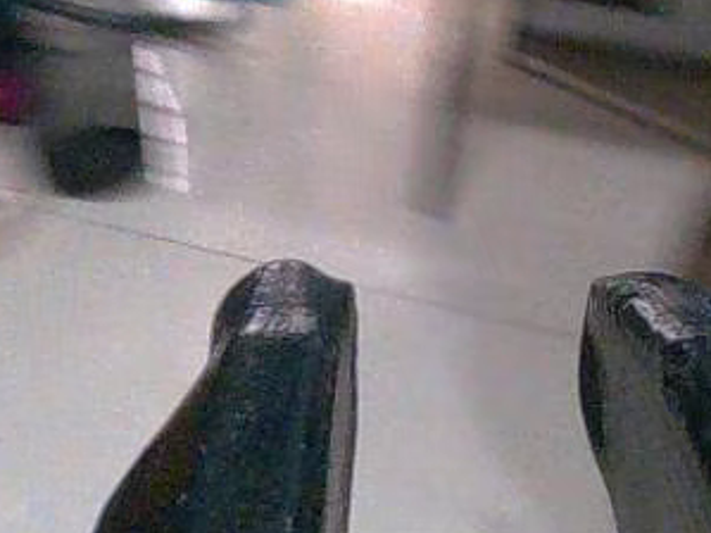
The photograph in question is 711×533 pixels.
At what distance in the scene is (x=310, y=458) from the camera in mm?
66

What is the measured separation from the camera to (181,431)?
70mm

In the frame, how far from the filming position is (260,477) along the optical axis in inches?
2.52

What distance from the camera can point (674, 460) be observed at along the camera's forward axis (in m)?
0.071

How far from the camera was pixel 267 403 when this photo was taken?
70 mm
